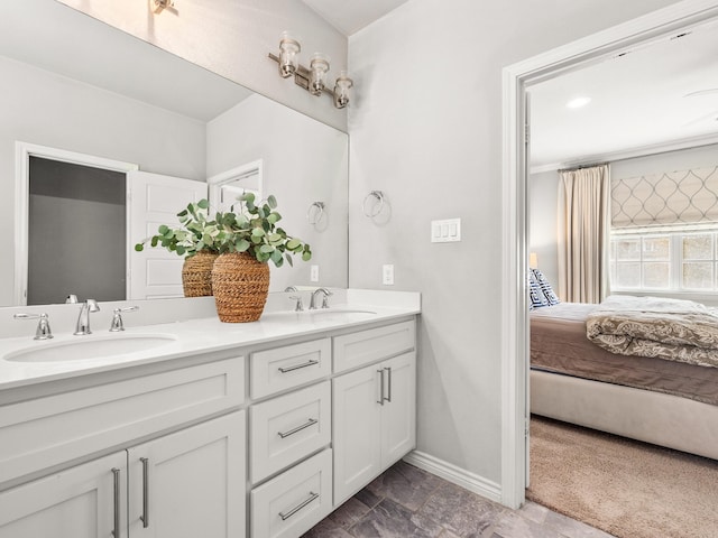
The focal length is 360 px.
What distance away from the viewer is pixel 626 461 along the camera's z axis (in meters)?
1.92

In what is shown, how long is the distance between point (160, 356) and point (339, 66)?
6.31ft

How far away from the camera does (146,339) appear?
1.21 m

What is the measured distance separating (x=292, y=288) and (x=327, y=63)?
119 centimetres

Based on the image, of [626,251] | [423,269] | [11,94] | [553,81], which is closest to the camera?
[11,94]

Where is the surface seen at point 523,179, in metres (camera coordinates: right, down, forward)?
(0.71, -0.38, 1.56)

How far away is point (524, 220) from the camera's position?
1562 mm

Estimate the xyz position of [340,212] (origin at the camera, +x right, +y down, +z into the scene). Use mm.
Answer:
(-110, -336, 2154)

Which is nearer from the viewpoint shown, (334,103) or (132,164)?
(132,164)

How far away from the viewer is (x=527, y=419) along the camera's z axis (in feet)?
5.37

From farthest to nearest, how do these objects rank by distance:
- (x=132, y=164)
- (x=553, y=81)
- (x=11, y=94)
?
(x=553, y=81) > (x=132, y=164) > (x=11, y=94)

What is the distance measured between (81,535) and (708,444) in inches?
104

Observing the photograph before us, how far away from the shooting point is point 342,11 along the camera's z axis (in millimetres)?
1978

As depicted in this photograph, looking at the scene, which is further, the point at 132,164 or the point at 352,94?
the point at 352,94

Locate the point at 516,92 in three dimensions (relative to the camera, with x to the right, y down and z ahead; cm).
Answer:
(67, -75, 153)

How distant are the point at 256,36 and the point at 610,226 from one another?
4684mm

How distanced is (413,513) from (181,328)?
1.18 m

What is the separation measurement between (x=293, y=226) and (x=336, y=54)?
1.06m

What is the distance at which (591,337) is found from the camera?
2.23 m

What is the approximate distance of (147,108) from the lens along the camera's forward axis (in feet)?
4.65

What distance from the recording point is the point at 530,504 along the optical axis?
156 cm

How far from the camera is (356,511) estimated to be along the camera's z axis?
1503 mm

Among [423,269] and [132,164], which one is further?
[423,269]
